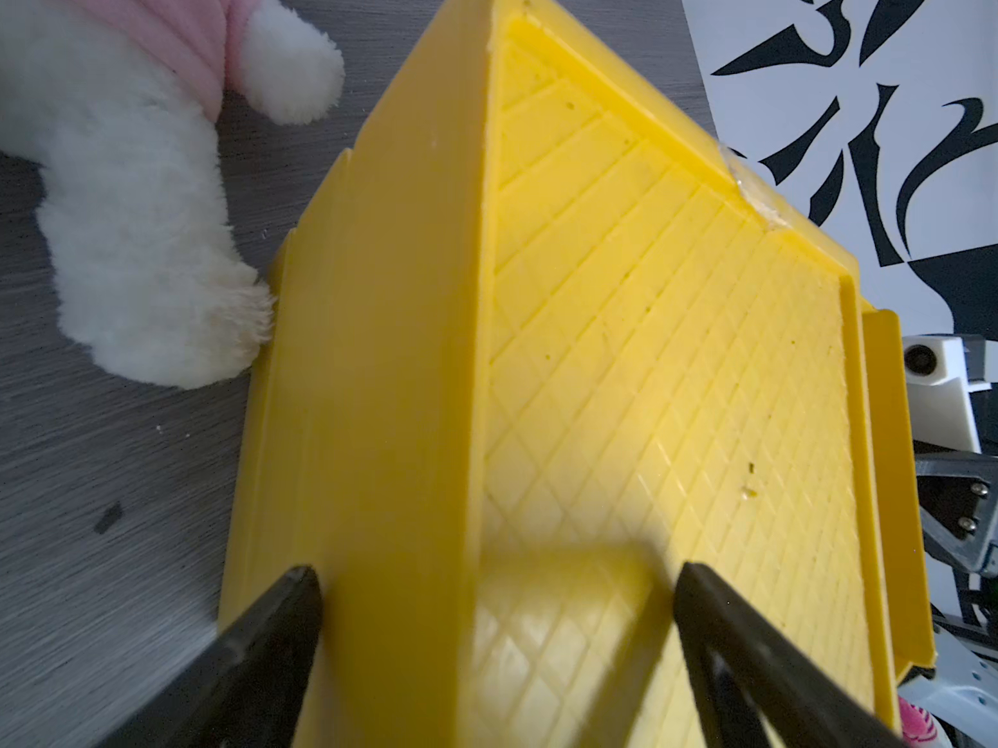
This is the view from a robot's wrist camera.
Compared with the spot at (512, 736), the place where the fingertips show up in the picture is higher.
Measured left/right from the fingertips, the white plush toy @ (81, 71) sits 152 mm to the left.
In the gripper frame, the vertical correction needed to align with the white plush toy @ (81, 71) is 101 mm up.
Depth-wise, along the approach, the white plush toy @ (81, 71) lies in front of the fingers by 124 mm.
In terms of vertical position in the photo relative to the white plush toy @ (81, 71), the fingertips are further down.
